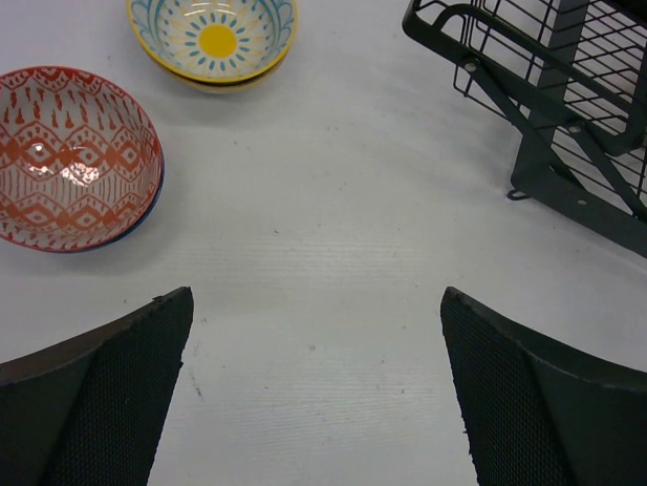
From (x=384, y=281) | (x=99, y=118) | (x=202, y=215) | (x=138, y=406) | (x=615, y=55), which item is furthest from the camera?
(x=615, y=55)

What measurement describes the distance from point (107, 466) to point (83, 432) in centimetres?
1.4

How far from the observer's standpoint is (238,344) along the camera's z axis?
0.333m

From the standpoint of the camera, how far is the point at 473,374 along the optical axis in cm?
11.0

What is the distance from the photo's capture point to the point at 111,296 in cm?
31.7

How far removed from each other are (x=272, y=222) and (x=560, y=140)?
337mm

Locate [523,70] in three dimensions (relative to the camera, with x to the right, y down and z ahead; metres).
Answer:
(0.225, -0.193, 0.451)

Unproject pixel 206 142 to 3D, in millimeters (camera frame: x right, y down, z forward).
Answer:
(-101, -86, 354)

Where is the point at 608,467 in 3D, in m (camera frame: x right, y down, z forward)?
(0.044, 0.034, 0.060)

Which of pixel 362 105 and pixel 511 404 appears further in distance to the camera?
pixel 362 105

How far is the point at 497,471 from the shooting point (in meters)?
0.094

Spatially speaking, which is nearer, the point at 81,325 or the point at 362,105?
the point at 81,325

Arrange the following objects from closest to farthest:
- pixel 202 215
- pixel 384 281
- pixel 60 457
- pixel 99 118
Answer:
pixel 60 457 → pixel 99 118 → pixel 202 215 → pixel 384 281

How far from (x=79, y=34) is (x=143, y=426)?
360mm

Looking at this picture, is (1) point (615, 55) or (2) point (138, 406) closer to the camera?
(2) point (138, 406)

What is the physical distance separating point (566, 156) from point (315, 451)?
40.2 cm

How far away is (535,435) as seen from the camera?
7.9cm

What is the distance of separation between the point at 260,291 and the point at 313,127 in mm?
158

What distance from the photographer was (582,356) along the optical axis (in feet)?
0.266

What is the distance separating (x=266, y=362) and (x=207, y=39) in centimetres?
27.5

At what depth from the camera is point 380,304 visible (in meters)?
0.368

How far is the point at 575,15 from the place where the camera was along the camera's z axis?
0.418 metres

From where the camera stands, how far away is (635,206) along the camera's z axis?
1.148 feet
